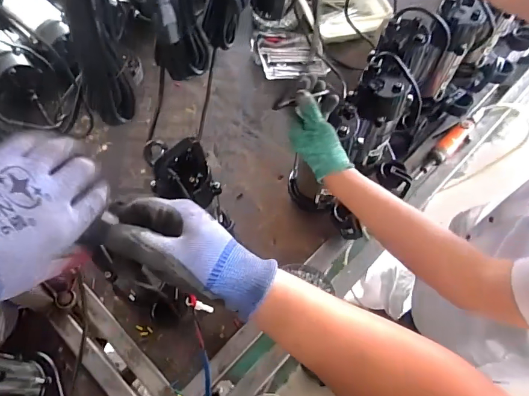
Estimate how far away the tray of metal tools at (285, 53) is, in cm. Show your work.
Opposite edges: (255, 61), (324, 61)
Physical span ≈ 18.5 cm
Apparent span = 324 − 255 = 69 px
Focal length ≈ 400 px
Depth = focal length × physical span / apparent span = 400 × 18.5 / 69 = 107.2 cm
